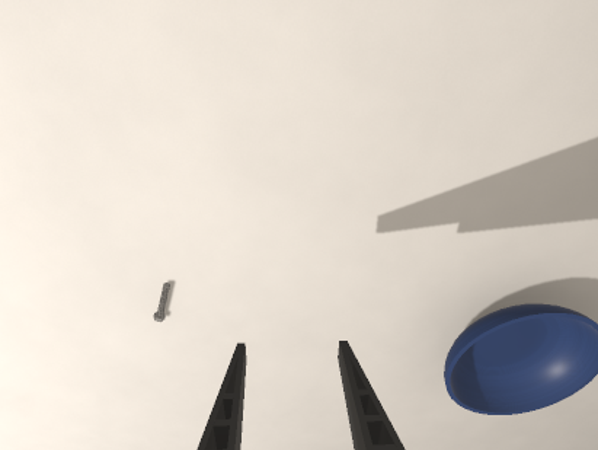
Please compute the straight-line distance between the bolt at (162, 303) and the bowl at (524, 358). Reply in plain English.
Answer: It's about 9.6 in.
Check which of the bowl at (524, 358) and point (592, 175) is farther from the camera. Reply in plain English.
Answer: The bowl at (524, 358) is the farther one.
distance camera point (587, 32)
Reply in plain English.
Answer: It's about 6.3 in away.
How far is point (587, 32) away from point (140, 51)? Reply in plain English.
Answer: Roughly 7.3 in.
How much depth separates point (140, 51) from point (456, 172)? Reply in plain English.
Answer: That's about 1.3 in.
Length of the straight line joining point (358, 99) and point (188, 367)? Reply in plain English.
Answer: I get 8.2 in.
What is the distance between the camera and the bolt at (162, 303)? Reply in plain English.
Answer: 8.6 in.
